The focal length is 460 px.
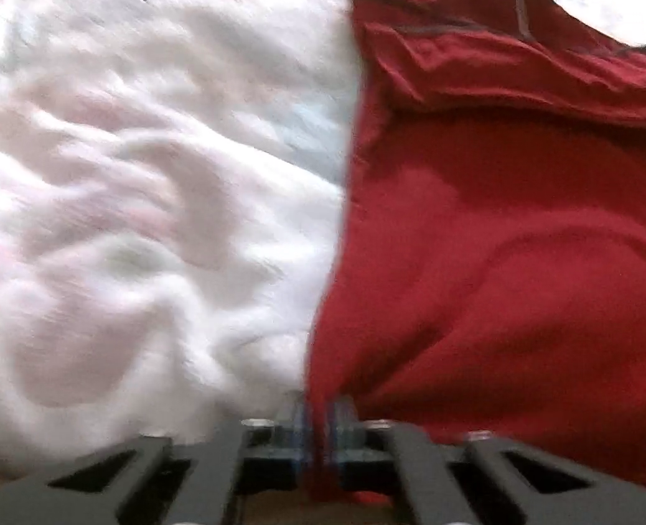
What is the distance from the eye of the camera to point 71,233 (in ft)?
0.783

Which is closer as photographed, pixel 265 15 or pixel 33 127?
pixel 33 127

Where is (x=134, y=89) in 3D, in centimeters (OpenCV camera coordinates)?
(-16.7, -15.7, 37.2)

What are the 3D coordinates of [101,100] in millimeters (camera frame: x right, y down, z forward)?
(-193, -145, 358)

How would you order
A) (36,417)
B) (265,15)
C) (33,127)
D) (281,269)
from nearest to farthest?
(36,417), (281,269), (33,127), (265,15)

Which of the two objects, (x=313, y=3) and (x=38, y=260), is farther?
(x=313, y=3)

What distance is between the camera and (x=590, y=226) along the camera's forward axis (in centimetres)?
26.3

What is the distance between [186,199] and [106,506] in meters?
0.222

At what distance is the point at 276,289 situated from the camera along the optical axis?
24.8 centimetres

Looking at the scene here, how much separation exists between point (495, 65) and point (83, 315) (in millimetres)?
339

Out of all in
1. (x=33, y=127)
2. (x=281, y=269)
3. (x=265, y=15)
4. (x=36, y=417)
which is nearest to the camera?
(x=36, y=417)

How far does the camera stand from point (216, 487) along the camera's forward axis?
0.071 meters

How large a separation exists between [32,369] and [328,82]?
329mm

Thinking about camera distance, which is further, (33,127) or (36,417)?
(33,127)

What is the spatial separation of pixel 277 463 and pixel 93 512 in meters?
0.044

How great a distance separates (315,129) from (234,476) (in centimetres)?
32.1

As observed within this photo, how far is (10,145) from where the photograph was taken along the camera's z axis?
0.320m

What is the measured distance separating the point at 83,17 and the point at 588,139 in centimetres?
54.1

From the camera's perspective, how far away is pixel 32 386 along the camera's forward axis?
0.190 metres

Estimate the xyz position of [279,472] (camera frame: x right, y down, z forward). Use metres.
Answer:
(-0.009, 0.046, 0.094)

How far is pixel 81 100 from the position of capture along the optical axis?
0.359 meters

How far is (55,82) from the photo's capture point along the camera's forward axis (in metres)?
0.377

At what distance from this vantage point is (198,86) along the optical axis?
0.378 metres
